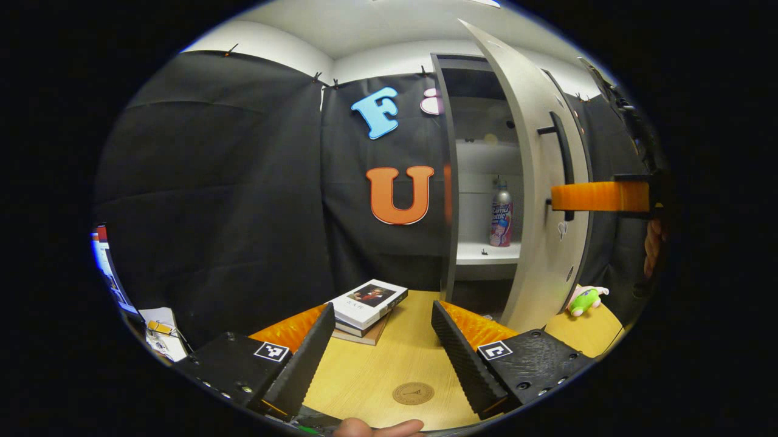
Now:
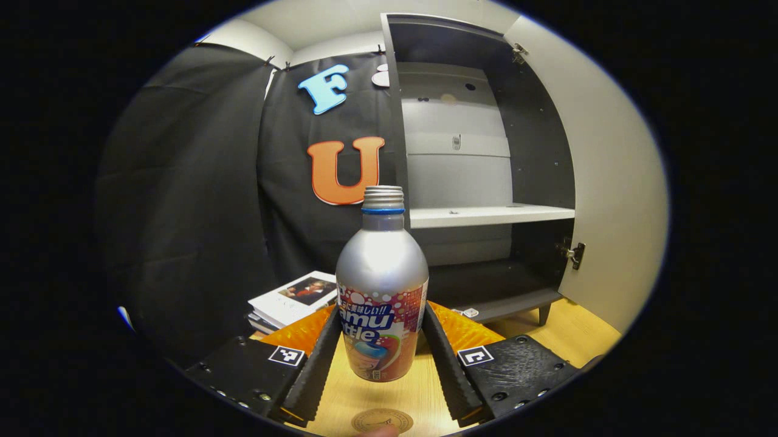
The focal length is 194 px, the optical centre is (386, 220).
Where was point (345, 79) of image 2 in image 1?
[395, 104]
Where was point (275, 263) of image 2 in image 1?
[333, 272]
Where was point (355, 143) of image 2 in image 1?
[408, 171]
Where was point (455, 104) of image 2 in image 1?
[496, 144]
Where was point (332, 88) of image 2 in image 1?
[384, 113]
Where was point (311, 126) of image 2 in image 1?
[368, 150]
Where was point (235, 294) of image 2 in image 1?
[300, 297]
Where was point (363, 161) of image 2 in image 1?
[415, 188]
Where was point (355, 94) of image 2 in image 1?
[406, 120]
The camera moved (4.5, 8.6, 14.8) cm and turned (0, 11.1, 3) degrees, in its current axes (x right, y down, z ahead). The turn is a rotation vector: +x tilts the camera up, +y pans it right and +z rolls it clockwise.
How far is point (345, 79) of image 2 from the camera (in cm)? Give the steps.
Same point in image 1: (395, 104)
Lens distortion: too large to triangulate
Estimated depth ≈ 66.6 cm
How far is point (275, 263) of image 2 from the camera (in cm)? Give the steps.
Same point in image 1: (333, 272)
Lens distortion: too large to triangulate
Estimated depth ≈ 73.6 cm
